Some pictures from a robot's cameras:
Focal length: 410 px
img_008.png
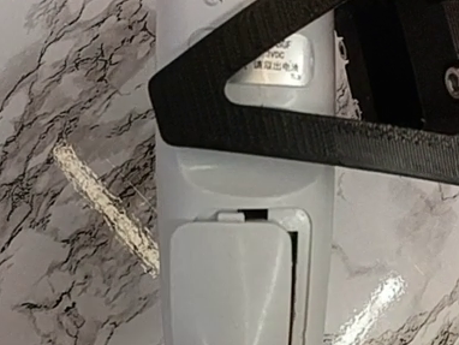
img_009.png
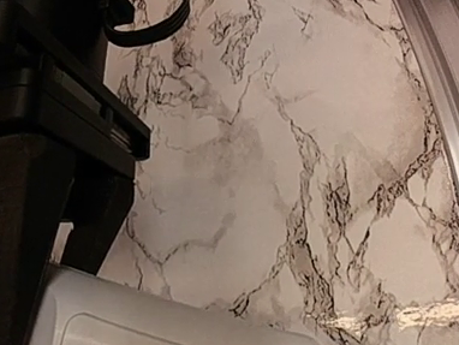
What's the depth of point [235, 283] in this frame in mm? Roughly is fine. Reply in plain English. The camera is separated from point [235, 283] by 223 millimeters.
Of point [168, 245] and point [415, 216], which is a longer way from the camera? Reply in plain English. Between point [168, 245] and point [415, 216], the one lying at greater depth is point [168, 245].
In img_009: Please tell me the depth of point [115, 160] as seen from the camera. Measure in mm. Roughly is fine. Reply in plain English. Along the camera's viewing axis, point [115, 160] is 133 millimeters out.
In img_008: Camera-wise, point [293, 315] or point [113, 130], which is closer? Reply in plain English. The nearer to the camera, of point [293, 315] and point [113, 130], is point [293, 315].
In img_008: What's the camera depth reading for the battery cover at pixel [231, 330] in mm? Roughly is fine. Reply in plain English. The depth of the battery cover at pixel [231, 330] is 82 millimeters.
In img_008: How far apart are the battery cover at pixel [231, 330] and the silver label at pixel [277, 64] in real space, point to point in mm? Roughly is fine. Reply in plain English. In the real scene, the battery cover at pixel [231, 330] and the silver label at pixel [277, 64] are separated by 58 millimeters, point to point.
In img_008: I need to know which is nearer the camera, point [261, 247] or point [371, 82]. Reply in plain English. Of point [261, 247] and point [371, 82], the one in front from the camera's view is point [261, 247].
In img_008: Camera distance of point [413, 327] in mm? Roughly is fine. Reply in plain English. From where the picture was taken, point [413, 327] is about 204 millimeters away.
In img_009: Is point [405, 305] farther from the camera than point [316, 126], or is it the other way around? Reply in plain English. Between point [405, 305] and point [316, 126], the one lying at greater depth is point [316, 126].
